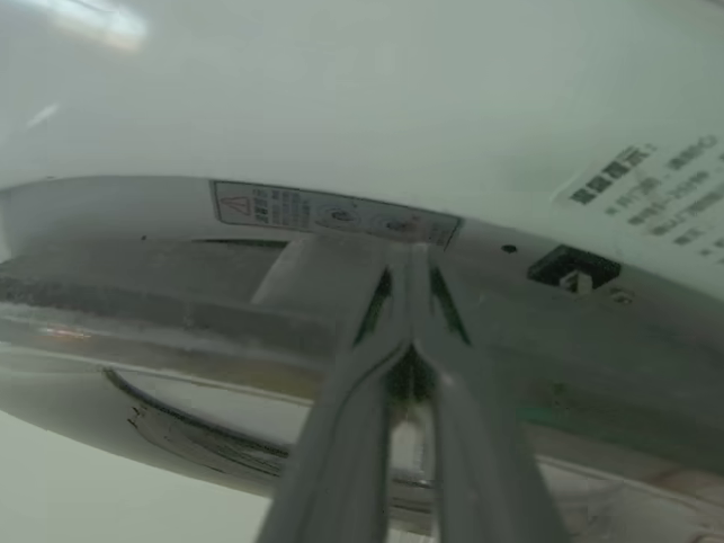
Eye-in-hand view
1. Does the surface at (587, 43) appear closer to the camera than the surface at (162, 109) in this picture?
yes
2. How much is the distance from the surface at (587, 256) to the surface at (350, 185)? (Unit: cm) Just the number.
6.2
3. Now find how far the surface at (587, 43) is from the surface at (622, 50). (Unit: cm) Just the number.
0.6
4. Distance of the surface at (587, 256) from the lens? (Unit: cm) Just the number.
13.7
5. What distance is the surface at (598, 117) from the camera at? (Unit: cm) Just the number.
10.0
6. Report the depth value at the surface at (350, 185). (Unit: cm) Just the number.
13.3
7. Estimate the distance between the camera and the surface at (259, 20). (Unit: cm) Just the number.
9.8
